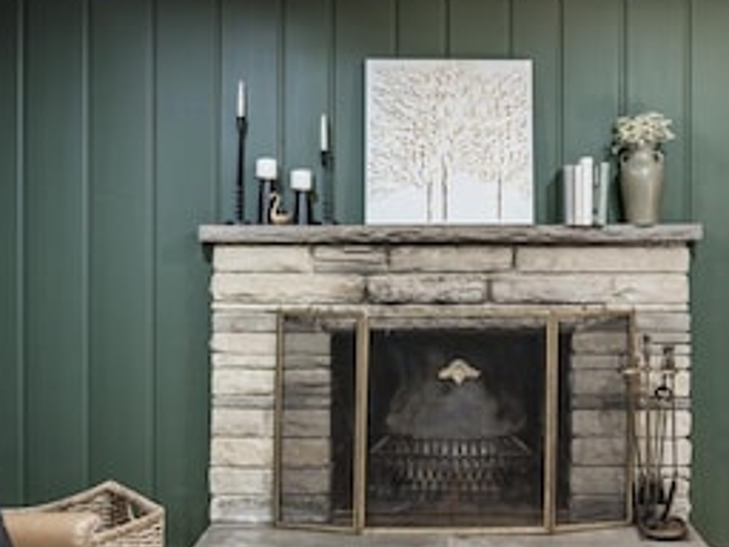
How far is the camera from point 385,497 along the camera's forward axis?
14.4 ft

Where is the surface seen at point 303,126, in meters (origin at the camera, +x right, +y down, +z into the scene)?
(-0.24, -0.60, 4.55)

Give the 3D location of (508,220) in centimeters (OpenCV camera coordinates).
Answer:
(58, -21, 443)

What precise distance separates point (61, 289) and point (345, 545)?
156 centimetres

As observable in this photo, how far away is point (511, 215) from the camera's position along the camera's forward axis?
4.43 meters

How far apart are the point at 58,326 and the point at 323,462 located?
1216 mm

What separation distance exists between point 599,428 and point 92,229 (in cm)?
219

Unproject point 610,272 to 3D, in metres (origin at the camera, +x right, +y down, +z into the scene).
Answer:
(0.98, -0.01, 4.39)

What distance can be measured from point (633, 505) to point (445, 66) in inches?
74.6

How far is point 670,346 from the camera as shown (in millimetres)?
4378

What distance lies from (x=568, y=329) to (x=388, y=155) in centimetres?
99

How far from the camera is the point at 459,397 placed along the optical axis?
4384 mm

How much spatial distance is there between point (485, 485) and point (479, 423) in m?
0.24

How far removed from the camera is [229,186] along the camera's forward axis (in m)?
4.60

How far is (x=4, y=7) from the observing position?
4.63 m

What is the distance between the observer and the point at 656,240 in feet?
14.2

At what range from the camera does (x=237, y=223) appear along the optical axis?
14.7ft

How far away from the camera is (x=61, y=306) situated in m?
4.64
